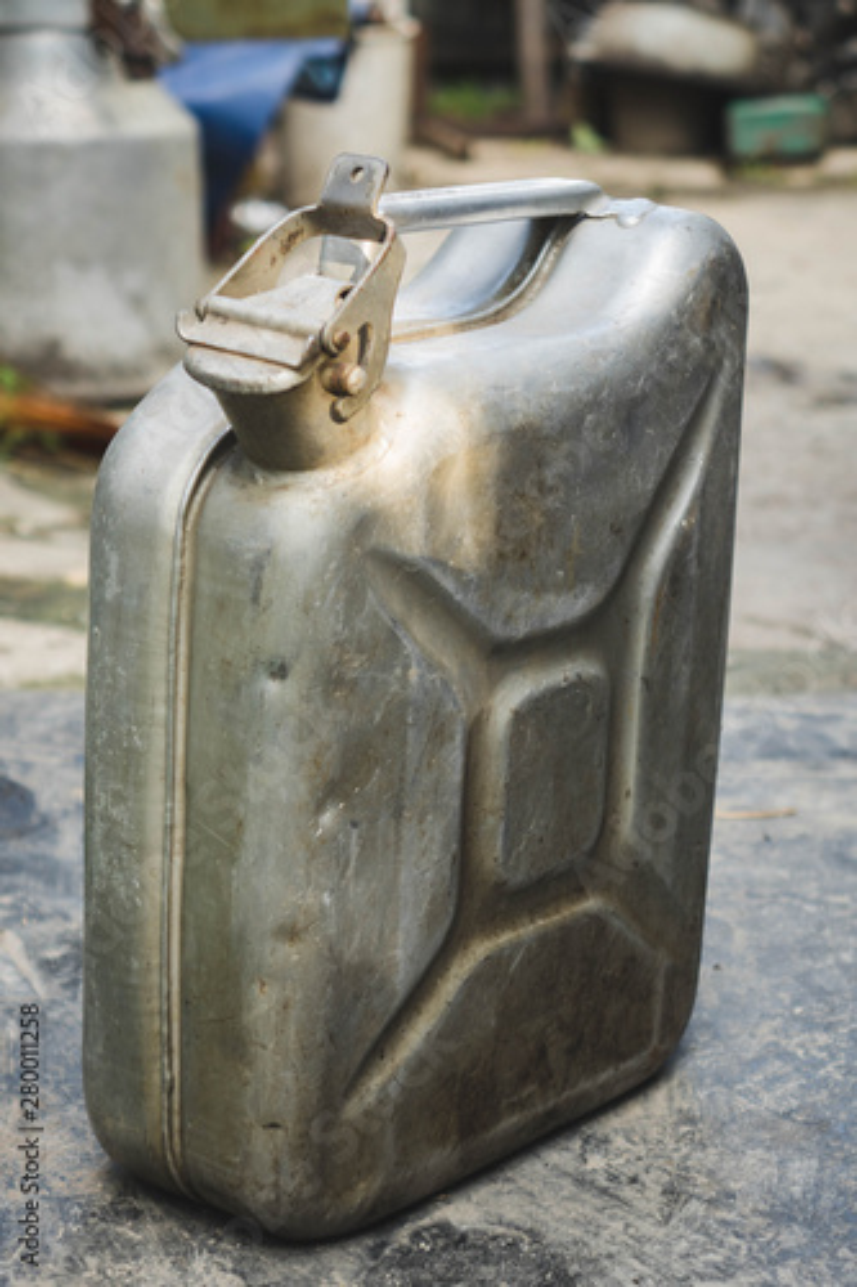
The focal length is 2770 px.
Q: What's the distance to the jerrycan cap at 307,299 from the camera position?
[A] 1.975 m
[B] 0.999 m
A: B
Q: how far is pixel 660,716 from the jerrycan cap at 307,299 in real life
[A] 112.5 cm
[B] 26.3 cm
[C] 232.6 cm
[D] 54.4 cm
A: B
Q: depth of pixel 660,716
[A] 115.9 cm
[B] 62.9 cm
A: A
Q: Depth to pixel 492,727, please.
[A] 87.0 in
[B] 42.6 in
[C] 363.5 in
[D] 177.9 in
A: B
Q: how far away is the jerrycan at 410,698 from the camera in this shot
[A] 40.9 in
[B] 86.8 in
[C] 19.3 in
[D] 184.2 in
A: A
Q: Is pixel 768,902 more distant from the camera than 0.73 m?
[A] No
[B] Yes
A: B
